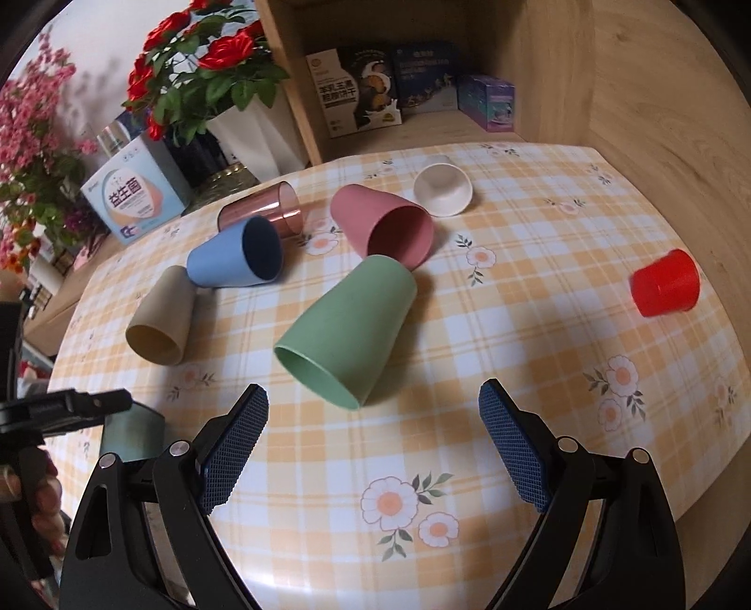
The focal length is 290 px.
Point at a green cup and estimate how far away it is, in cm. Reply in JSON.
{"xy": [337, 348], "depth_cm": 17.0}
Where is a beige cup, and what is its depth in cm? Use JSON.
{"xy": [168, 301], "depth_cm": 25.3}
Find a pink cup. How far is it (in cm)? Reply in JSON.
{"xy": [366, 217], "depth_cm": 24.0}
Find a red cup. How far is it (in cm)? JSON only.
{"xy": [277, 204], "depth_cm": 29.6}
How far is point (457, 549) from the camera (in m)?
0.138
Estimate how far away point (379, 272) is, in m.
0.212
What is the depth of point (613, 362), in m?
0.182
